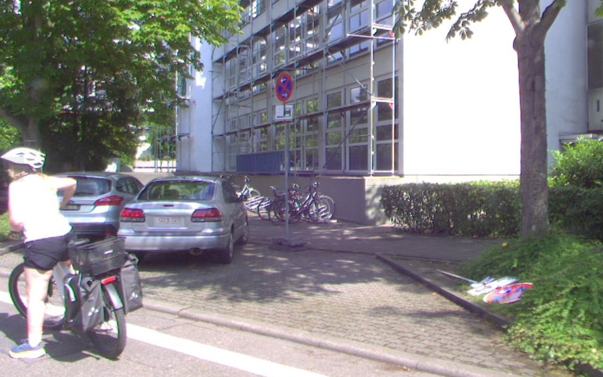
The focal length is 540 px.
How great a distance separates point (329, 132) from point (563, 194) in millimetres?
10748

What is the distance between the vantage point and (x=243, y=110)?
29.5 meters

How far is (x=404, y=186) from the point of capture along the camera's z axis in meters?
13.2

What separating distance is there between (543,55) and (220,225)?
5.35 meters

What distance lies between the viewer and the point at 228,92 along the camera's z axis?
2904cm

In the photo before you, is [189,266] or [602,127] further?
[602,127]

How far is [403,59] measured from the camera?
15.2 metres

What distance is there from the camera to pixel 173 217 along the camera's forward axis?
867 cm

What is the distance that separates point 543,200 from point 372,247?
471 centimetres

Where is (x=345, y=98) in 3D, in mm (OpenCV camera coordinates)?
(1477, -2918, 18270)

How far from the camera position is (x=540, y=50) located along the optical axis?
6.60 meters

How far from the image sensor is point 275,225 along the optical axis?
50.8ft

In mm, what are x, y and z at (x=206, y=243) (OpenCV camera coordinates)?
(-1424, 797, 8630)

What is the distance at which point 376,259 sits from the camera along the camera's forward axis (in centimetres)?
970

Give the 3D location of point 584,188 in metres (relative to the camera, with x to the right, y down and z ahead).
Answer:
(6.16, 0.02, 11.16)

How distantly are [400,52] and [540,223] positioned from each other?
9641 millimetres

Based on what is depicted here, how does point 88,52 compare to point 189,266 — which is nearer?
point 189,266

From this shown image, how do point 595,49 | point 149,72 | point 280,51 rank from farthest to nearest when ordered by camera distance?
point 280,51 → point 595,49 → point 149,72

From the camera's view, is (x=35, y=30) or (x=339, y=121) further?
(x=339, y=121)

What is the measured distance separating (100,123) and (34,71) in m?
7.08

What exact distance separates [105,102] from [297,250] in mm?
14416

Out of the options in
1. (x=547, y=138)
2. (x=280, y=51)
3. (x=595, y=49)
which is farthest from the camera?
(x=280, y=51)

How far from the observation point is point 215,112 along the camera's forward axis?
3188 cm
